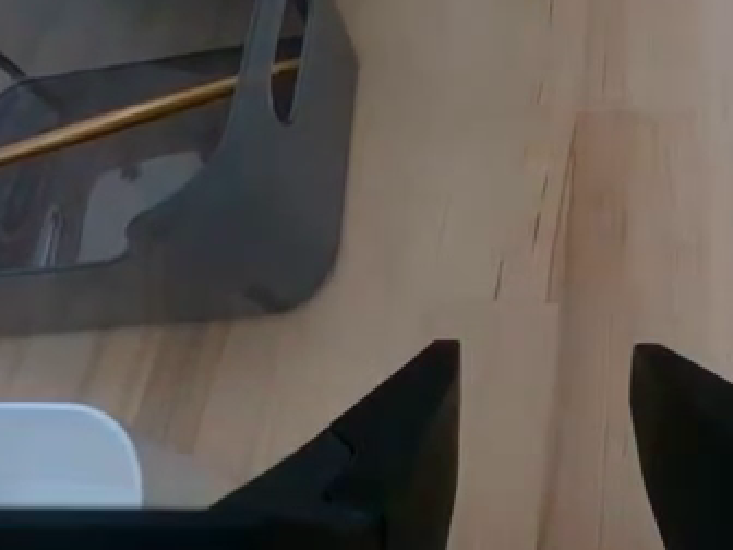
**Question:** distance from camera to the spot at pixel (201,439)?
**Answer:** The depth is 0.235 m.

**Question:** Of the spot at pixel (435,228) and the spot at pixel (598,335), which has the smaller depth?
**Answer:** The spot at pixel (598,335) is the nearer one.

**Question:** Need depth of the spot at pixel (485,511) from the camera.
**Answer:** Approximately 0.194 m.

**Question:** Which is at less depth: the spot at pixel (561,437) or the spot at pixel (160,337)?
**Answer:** Should be the spot at pixel (561,437).

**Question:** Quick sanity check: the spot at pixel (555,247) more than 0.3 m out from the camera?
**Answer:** nope

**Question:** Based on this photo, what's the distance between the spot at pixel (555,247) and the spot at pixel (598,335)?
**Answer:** The distance is about 0.032 m.

